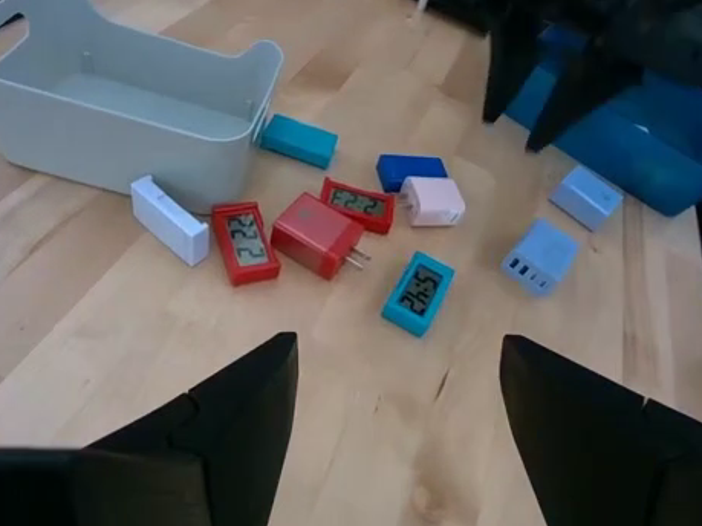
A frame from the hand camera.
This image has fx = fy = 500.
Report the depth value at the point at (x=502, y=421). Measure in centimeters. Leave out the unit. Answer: 33.9
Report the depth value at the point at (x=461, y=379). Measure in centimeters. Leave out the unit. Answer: 35.1
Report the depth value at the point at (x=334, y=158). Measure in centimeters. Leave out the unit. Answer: 46.0
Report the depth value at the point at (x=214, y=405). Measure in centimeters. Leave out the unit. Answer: 7.0
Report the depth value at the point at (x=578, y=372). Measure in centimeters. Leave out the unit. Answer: 8.5
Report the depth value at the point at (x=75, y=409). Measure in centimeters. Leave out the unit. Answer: 27.6
